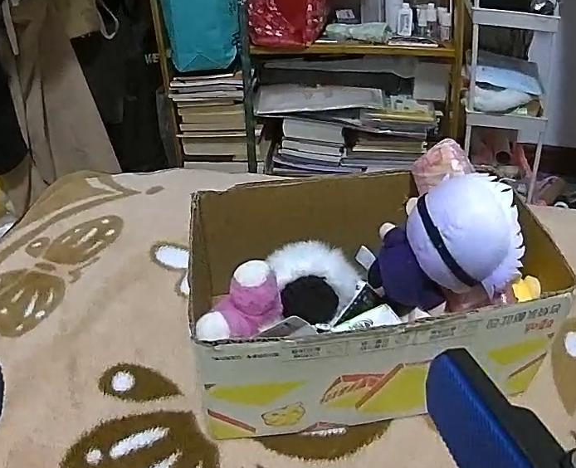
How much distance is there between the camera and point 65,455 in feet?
1.011

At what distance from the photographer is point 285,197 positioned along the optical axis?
1.250 feet

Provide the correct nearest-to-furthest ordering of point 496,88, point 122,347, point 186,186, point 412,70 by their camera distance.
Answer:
point 122,347 → point 186,186 → point 496,88 → point 412,70

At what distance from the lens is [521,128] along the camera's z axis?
1.055 metres

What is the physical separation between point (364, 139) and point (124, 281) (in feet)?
2.888

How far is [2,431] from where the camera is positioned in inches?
12.49

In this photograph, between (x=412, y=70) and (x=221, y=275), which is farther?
(x=412, y=70)

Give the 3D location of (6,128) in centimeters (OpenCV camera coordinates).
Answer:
(-62.8, -23.6, 100.8)

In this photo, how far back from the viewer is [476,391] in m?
0.094

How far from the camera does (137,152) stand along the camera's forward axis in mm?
1273

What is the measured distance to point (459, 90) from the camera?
1073mm

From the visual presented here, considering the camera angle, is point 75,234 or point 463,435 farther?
point 75,234

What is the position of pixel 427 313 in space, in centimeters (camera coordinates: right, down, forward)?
(9.2, 5.2, 32.5)

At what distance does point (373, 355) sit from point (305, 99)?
38.08 inches

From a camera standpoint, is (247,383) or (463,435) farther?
(247,383)

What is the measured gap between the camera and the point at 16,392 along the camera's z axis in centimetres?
34.5

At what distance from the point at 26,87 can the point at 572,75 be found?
4.679ft

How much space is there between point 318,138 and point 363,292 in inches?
36.09

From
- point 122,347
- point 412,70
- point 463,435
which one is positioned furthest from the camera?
point 412,70

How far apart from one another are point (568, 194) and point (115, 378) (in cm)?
129.3

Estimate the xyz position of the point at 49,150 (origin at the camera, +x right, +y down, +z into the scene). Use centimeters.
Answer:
(-57.8, -20.2, 114.0)

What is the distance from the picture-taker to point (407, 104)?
1.171 metres

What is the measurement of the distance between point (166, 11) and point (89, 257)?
0.719 metres
